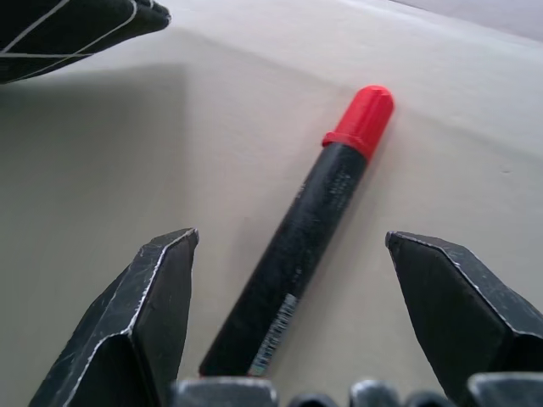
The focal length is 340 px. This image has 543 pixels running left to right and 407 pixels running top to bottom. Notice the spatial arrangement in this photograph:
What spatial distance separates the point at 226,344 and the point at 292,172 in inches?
2.73

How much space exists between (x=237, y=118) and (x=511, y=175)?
112 mm

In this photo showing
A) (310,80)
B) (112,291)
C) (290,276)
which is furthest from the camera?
(310,80)

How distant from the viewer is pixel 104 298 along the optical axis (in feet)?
0.208

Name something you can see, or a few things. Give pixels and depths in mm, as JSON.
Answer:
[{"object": "red marker", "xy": [307, 227], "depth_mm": 114}]

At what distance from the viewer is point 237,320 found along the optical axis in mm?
105

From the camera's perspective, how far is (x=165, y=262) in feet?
0.239

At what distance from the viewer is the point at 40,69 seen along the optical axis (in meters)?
0.140

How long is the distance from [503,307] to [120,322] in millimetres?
69

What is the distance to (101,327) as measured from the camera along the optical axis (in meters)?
0.058

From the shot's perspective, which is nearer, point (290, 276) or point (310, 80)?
point (290, 276)

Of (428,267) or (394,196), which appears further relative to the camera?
(394,196)

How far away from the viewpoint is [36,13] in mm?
113

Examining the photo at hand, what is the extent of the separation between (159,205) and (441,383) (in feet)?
0.356

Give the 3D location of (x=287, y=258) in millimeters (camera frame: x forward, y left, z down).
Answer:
(110, -7, 18)

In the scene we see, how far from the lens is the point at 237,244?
0.126 meters

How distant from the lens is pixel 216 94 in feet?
0.505

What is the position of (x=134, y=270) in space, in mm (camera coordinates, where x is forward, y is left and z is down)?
(69, 27, 14)
